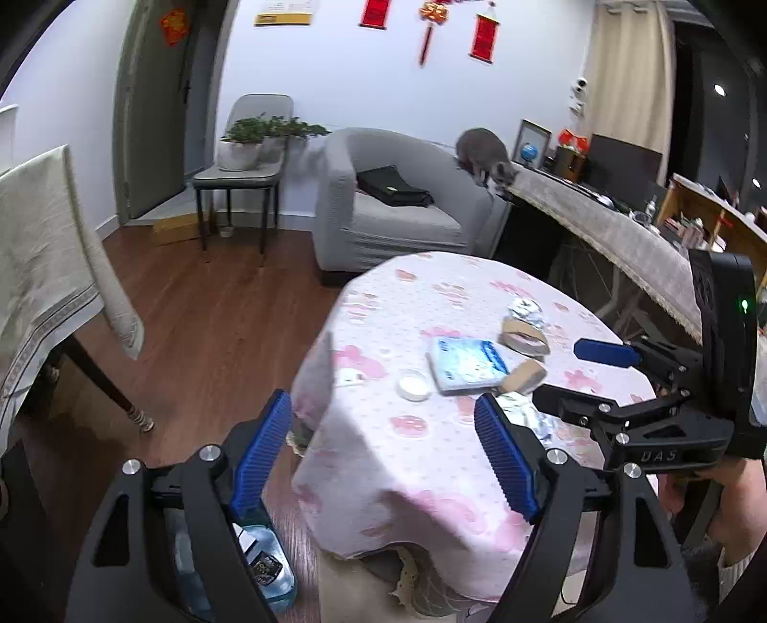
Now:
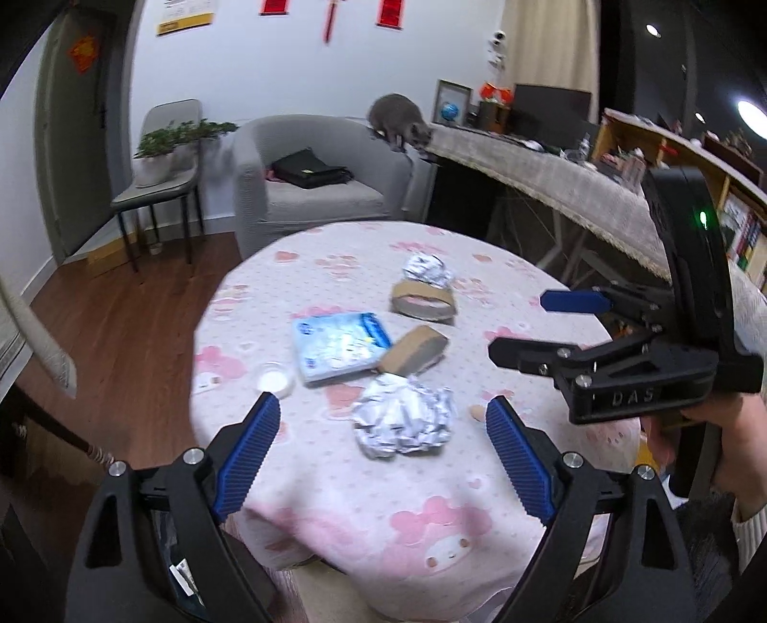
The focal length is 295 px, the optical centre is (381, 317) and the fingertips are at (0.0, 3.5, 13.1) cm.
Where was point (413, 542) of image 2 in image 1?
[517, 523]
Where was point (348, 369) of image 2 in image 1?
[477, 384]
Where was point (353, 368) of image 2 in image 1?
[480, 385]
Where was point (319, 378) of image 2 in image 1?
[455, 389]
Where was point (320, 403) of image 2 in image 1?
[452, 409]
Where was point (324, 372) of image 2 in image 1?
[460, 384]
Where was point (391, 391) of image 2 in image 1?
[519, 405]
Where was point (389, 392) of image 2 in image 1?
[518, 405]
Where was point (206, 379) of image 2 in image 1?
[350, 375]
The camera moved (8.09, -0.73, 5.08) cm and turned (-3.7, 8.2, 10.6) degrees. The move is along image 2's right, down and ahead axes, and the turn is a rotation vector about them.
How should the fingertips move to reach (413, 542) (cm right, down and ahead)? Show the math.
Same point in image 1: (517, 523)
Lens distortion: too large to triangulate
Estimated depth ≈ 13.0 cm
Right of the camera ≈ 1.8 cm
Down from the camera ≈ 12.7 cm
From the fingertips = (right, down, depth) - fingertips = (1.8, 12.7, 13.0) - (0.0, 3.5, 13.1) = (1.8, 9.2, -0.1) cm
Would the fingertips close on that exact spot? no
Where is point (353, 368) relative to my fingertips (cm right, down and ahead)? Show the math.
Same point in image 1: (480, 385)
Lens distortion: too large to triangulate
Estimated depth ≈ 21.2 cm
Right of the camera = (x - centre x) · depth / focal length = (353 - 381) · 21.2 / 295 = -2.0 cm
Down from the camera = (y - centre y) · depth / focal length = (368 - 317) · 21.2 / 295 = 3.7 cm
From the fingertips = (right, down, depth) - fingertips = (-2.0, 3.7, 21.2) - (0.0, 3.5, 13.1) = (-2.0, 0.2, 8.1) cm
Would the fingertips close on that exact spot? no
